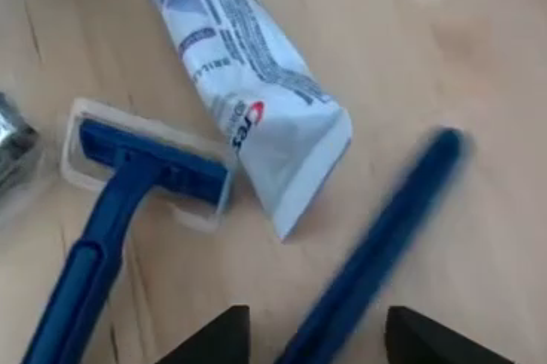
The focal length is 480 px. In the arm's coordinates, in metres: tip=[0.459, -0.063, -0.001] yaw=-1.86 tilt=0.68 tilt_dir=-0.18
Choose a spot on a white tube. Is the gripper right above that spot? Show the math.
White tube: pixel (243, 79)
Where the gripper would land: (321, 333)
Error right in the picture ≈ -0.015 m
Error up in the picture ≈ 0.052 m
Picture right, in the arm's axes = (cos(yaw), sin(yaw)) = (cos(-1.86), sin(-1.86)) = (-0.285, -0.958)
Picture up, in the arm's axes = (-sin(yaw), cos(yaw)) = (0.958, -0.285)
Move = error right * picture right + error up * picture up = -0.015 * (-0.285, -0.958) + 0.052 * (0.958, -0.285) = (0.054, 0.000) m
Target = tip + move = (0.459, -0.063) + (0.054, 0.000) = (0.513, -0.063) m
Length of the move = sqrt(0.054^2 + 0.000^2) = 0.054 m
Lined up (within 0.02 m)? 0.054 >= 0.02, so no
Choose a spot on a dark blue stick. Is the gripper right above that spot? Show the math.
Dark blue stick: pixel (370, 259)
Where the gripper would land: (321, 333)
Error right in the picture ≈ 0.013 m
Error up in the picture ≈ 0.017 m
Picture right, in the arm's axes = (cos(yaw), sin(yaw)) = (cos(-1.86), sin(-1.86)) = (-0.285, -0.958)
Picture up, in the arm's axes = (-sin(yaw), cos(yaw)) = (0.958, -0.285)
Move = error right * picture right + error up * picture up = 0.013 * (-0.285, -0.958) + 0.017 * (0.958, -0.285) = (0.013, -0.017) m
Target = tip + move = (0.459, -0.063) + (0.013, -0.017) = (0.472, -0.080) m
Length of the move = sqrt(0.013^2 + (-0.017)^2) = 0.021 m
Lined up (within 0.02 m)? 0.021 >= 0.02, so no
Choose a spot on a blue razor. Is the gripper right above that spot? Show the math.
Blue razor: pixel (103, 251)
Where the gripper would land: (321, 333)
Error right in the picture ≈ -0.046 m
Error up in the picture ≈ 0.015 m
Picture right, in the arm's axes = (cos(yaw), sin(yaw)) = (cos(-1.86), sin(-1.86)) = (-0.285, -0.958)
Picture up, in the arm's axes = (-sin(yaw), cos(yaw)) = (0.958, -0.285)
Move = error right * picture right + error up * picture up = -0.046 * (-0.285, -0.958) + 0.015 * (0.958, -0.285) = (0.027, 0.040) m
Target = tip + move = (0.459, -0.063) + (0.027, 0.040) = (0.486, -0.023) m
Length of the move = sqrt(0.027^2 + 0.040^2) = 0.048 m
Lined up (within 0.02 m)? 0.048 >= 0.02, so no
